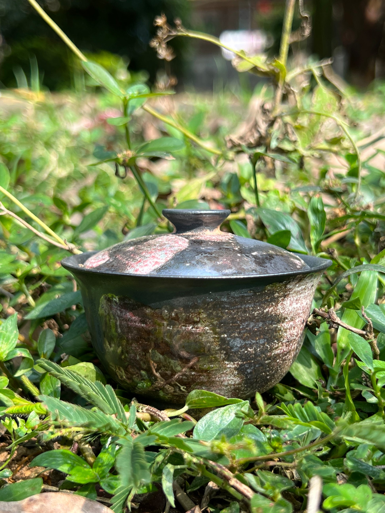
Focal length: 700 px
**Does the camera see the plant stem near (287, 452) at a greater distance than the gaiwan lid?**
Nope.

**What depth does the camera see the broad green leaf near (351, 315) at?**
0.277 meters.

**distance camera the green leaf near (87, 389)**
0.231 meters.

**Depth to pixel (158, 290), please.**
0.235 meters.

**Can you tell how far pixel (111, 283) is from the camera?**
0.242 meters.

